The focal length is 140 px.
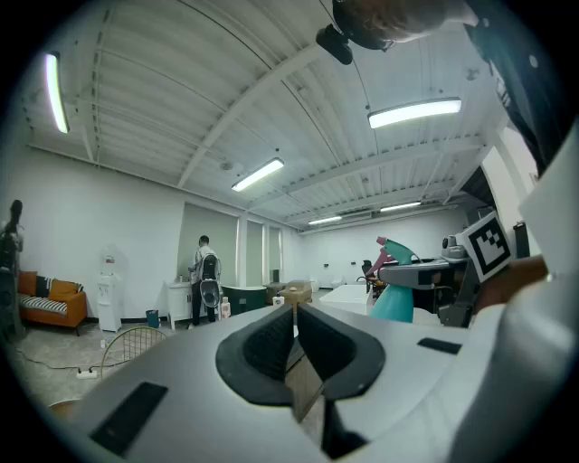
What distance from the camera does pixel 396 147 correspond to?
166.7cm

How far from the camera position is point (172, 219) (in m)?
2.236

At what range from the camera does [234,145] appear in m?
1.720

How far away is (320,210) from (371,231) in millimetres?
1952

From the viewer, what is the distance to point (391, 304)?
158mm

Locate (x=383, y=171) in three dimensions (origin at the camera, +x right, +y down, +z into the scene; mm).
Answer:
(1861, -1234, 2299)

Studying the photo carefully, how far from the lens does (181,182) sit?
211.1cm

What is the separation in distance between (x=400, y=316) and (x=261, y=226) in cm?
440.1

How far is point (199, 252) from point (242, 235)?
1.597 metres

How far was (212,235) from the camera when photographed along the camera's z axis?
299.5 cm

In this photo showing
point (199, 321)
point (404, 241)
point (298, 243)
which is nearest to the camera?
point (199, 321)

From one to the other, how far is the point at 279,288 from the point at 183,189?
320.9cm

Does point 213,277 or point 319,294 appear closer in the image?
point 213,277

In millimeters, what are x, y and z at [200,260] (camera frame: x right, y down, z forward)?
(-1500, 474, 2003)

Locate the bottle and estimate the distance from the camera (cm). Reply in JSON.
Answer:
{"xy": [396, 296], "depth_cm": 15.7}

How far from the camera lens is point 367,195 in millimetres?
3334

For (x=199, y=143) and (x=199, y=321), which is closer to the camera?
(x=199, y=143)

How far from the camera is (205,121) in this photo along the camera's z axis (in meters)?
1.246
